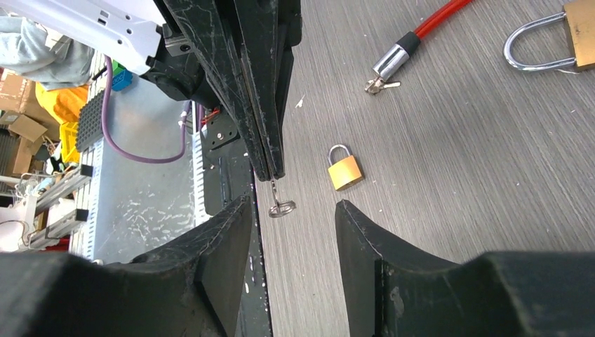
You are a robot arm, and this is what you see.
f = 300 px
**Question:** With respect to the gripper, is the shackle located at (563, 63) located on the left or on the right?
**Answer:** Right.

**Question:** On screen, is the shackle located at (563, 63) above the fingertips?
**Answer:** Yep.

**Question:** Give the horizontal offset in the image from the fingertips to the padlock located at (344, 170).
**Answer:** Right by 5.6 centimeters.

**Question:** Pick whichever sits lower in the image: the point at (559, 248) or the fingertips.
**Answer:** The point at (559, 248).

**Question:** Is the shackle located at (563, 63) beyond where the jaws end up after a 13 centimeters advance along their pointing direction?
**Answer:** Yep.

